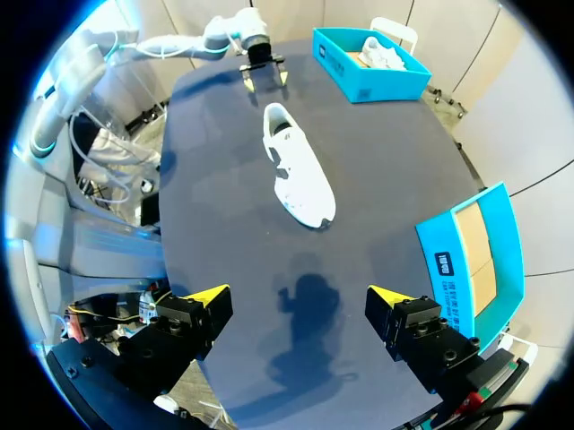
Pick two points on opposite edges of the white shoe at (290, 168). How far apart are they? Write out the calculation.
Real span ≈ 9.1 cm
Edges: (276, 175), (315, 157)
Span in the image = sqrt((315 - 276)^2 + (175 - 157)^2) = 43 px
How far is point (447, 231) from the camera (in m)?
0.289
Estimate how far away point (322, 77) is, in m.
0.529
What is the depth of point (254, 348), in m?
0.356
